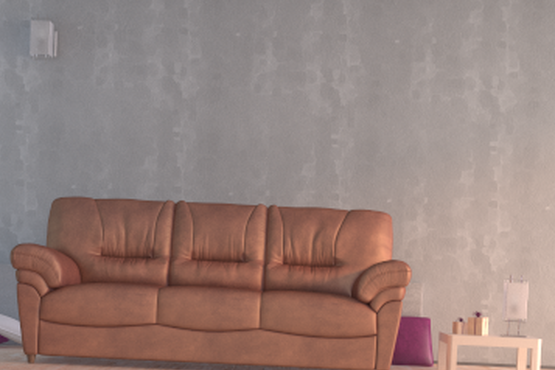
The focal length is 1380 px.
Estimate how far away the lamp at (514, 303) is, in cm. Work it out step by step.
Edges: (518, 280), (517, 336)
Physical size ≈ 33.7 cm
Size in the image = √((518 - 517)² + (336 - 280)²) = 56 px
Depth = focal length · physical size / size in the image = 1380 · 33.7 / 56 = 830.5 cm
